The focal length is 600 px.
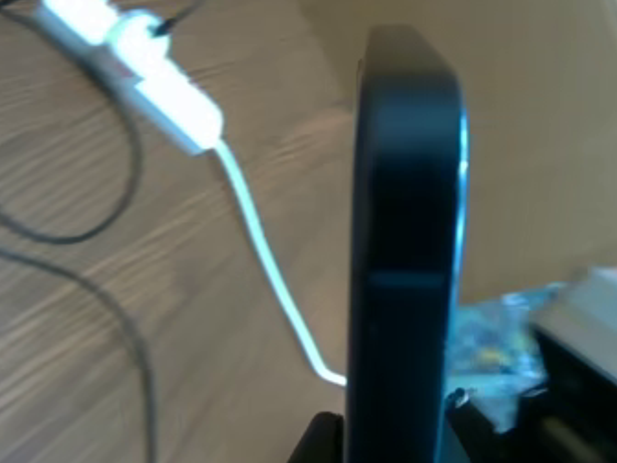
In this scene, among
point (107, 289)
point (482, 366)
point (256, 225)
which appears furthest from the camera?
point (482, 366)

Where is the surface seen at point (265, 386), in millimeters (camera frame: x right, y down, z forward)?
(-44, 164, 635)

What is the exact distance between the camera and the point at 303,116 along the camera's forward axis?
2.862ft

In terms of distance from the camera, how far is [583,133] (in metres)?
0.882

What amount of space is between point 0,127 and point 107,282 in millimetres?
147

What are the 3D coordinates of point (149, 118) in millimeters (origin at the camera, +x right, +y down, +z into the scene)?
(-159, -114, 615)

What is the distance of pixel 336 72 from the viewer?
0.999m

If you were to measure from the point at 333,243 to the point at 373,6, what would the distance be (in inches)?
15.25

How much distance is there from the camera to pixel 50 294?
0.473 m

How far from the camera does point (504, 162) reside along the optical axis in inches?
37.33

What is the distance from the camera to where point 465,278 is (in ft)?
3.486

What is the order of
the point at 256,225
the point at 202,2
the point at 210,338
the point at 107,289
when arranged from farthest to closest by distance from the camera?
1. the point at 202,2
2. the point at 256,225
3. the point at 210,338
4. the point at 107,289

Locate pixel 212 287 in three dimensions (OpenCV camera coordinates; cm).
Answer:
(-9.6, 5.7, 61.7)

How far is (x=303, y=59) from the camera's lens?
3.041 feet

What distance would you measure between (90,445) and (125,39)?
0.341m

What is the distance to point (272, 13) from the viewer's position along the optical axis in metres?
0.887

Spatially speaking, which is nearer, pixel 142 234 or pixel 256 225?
pixel 142 234

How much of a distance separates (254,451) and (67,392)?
21.0 centimetres

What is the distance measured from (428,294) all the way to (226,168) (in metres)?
0.652

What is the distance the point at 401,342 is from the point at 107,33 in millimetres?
566

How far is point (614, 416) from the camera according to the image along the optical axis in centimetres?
15.1

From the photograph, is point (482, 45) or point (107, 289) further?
point (482, 45)

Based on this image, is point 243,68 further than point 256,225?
Yes
